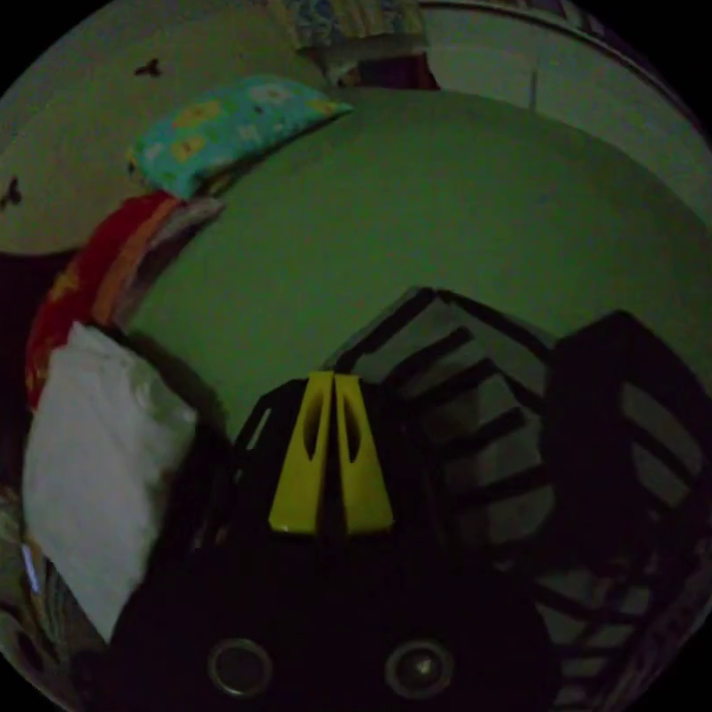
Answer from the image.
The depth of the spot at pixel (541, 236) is 23.4 cm.
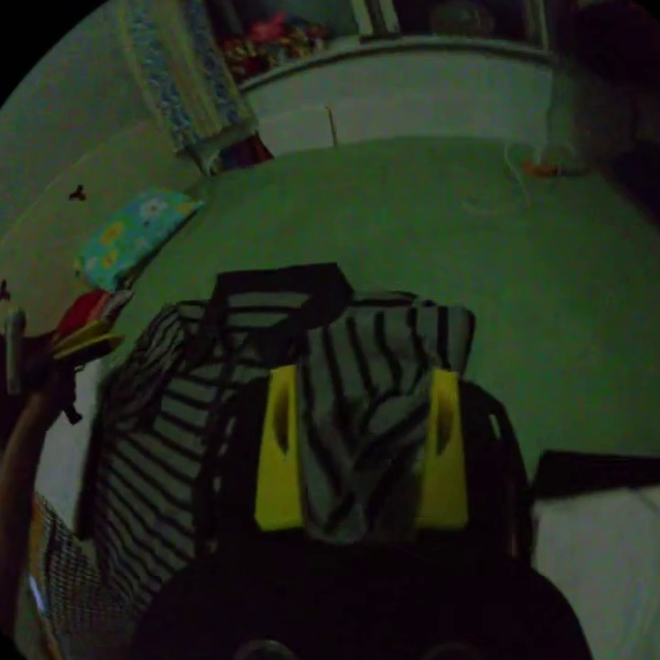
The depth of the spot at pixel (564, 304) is 27.9 cm.
